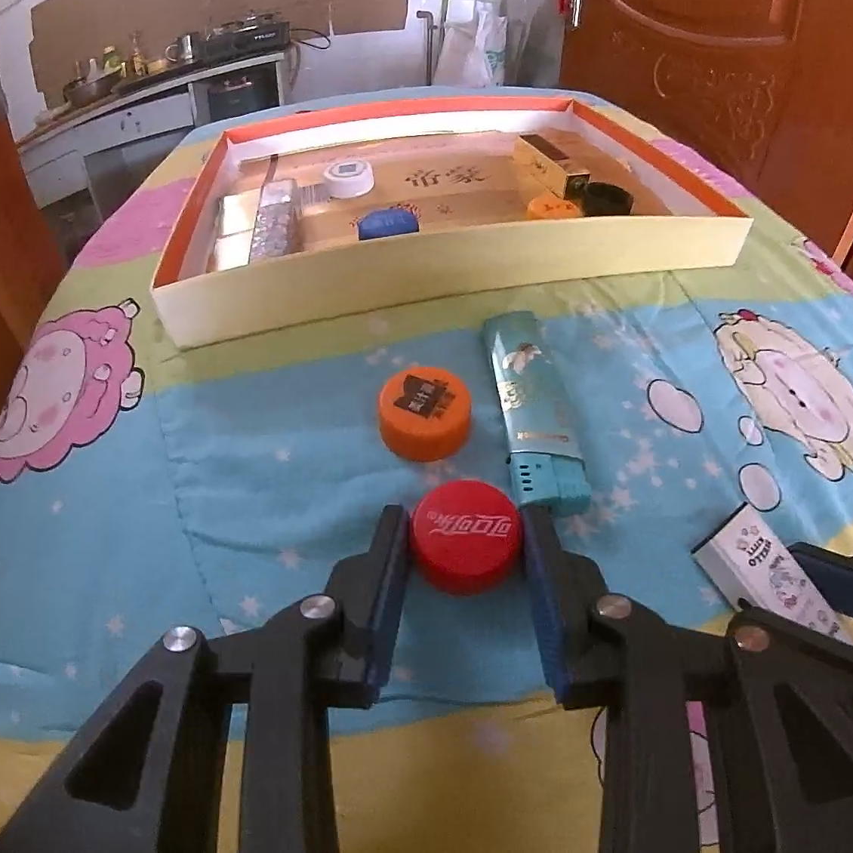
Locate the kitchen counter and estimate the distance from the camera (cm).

(170, 84), 103.8 centimeters

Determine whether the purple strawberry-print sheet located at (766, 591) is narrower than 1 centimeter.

I don't see a purple strawberry-print sheet.

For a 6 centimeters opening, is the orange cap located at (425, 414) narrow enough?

yes

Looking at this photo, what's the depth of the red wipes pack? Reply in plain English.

This photo doesn't show any red wipes pack.

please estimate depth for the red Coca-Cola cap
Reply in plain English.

It's roughly 11.2 centimeters from the lens.

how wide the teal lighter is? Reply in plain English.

Something like 2.2 centimeters.

